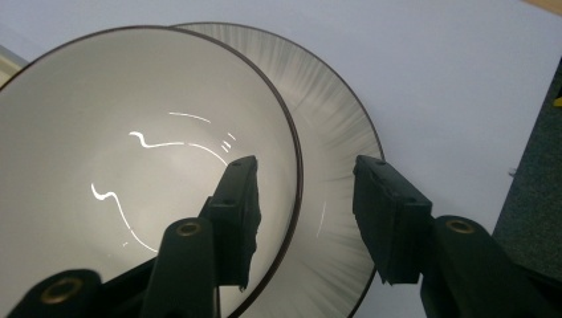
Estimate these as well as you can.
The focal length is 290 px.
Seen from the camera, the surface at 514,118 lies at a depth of 175mm.
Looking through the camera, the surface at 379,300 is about 152mm away.
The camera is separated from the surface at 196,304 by 45mm.
